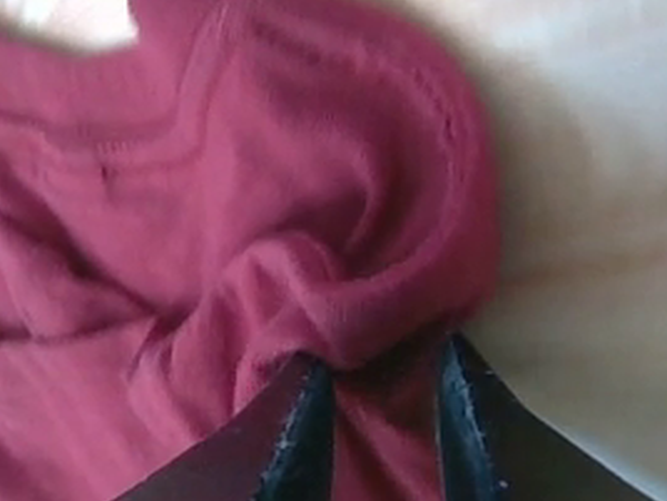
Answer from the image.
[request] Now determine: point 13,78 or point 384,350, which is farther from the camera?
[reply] point 13,78
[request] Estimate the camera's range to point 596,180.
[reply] about 0.121 metres
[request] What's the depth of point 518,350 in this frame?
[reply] about 0.139 metres
